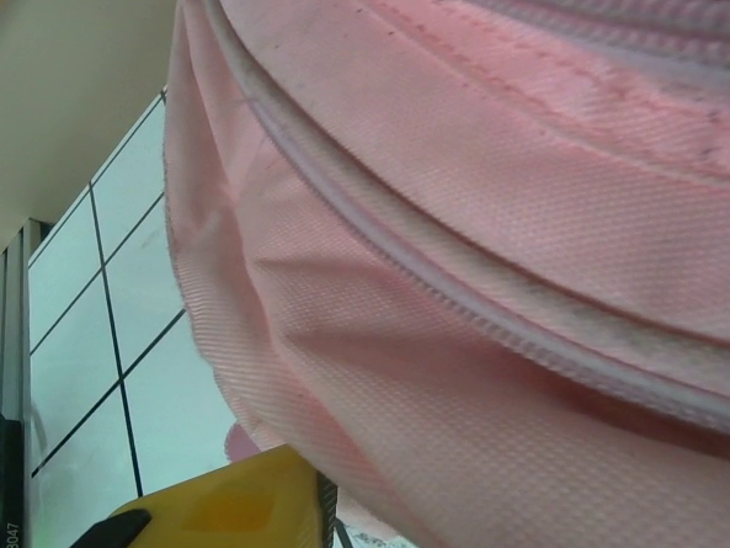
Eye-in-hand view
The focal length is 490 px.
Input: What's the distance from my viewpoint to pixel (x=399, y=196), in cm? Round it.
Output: 8 centimeters
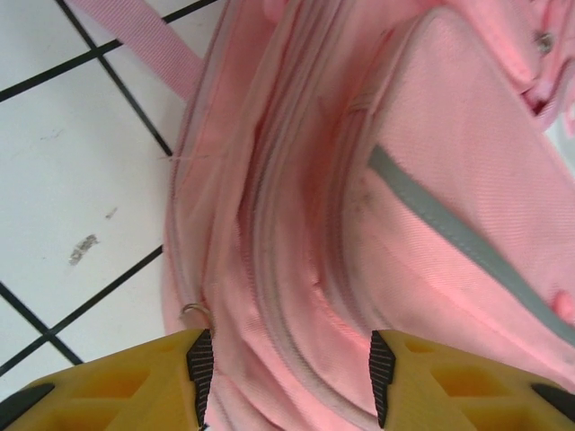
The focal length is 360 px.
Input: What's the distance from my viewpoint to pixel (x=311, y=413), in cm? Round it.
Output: 16 centimeters
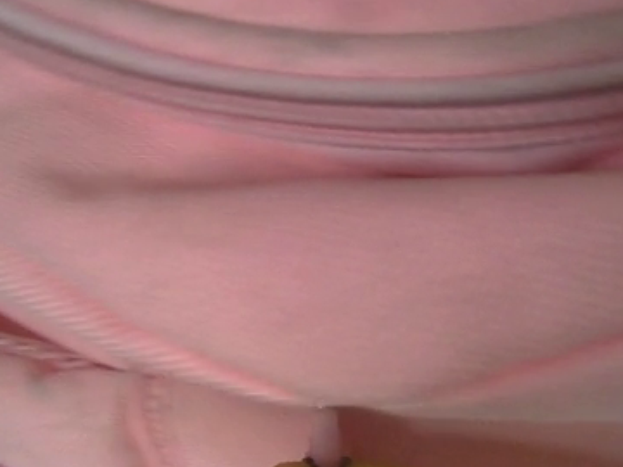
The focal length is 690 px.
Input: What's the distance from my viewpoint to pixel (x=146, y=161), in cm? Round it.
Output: 11 centimeters
